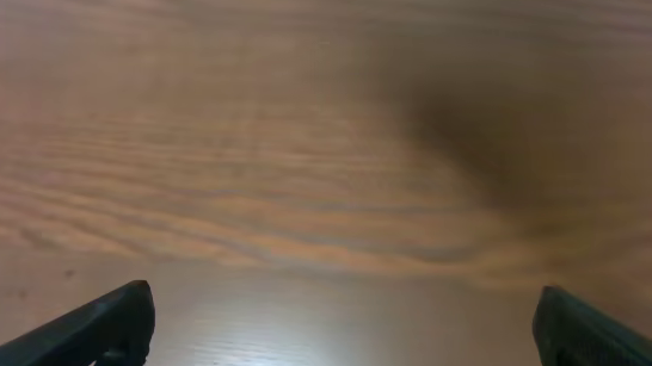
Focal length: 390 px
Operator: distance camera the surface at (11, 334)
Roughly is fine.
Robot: about 0.31 m
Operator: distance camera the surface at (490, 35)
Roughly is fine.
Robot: about 0.31 m
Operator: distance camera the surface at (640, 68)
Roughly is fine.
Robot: about 0.29 m
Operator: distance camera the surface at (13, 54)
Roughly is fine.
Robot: about 0.36 m
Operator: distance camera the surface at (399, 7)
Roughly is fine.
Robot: about 0.32 m
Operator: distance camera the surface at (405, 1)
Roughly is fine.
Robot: about 0.32 m
